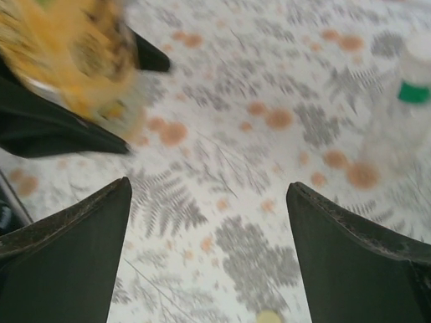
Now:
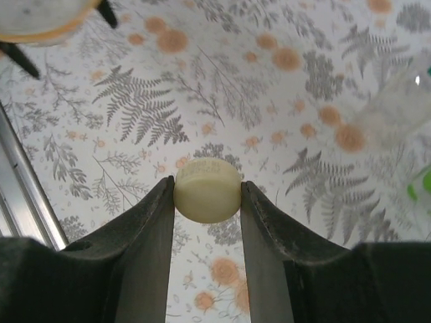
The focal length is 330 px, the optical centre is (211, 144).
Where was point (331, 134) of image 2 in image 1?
[342, 176]
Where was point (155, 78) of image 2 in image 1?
[165, 170]
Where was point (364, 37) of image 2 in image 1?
[346, 76]
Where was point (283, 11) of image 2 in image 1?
[264, 77]
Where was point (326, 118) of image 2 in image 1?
[333, 162]
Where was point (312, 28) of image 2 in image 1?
[295, 83]
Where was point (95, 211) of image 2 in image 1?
[136, 313]
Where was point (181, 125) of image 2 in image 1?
[197, 208]
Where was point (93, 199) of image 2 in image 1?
[132, 302]
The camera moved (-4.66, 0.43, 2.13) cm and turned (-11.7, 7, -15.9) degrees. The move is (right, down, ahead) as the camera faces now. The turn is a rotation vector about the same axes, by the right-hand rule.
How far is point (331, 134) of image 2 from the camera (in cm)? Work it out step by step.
In image 1: (342, 176)
Lens distortion: small
Corrected for the turn = (342, 176) rotated by (11.7, -7, 15.9) degrees = (293, 137)
Disparity in x = 293 - 331 = -38 px
Pixels from centre = 293 - 211 = 82 px
Depth = (focal length * move right - pixels from centre * move ahead) / disparity = (330 * (-4.66) - 82 * 2.13) / (-38) = (-1537.8 - 174.66) / (-38) = -1712.46 / (-38) = 45.1 cm
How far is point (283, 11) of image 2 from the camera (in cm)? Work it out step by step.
In image 1: (264, 77)
Lens distortion: small
Corrected for the turn = (264, 77) rotated by (11.7, -7, 15.9) degrees = (252, 18)
Disparity in x = 252 - 283 = -31 px
Pixels from centre = 252 - 211 = 41 px
Depth = (focal length * move right - pixels from centre * move ahead) / disparity = (330 * (-4.66) - 41 * 2.13) / (-31) = (-1537.8 - 87.33) / (-31) = -1625.13 / (-31) = 52.4 cm
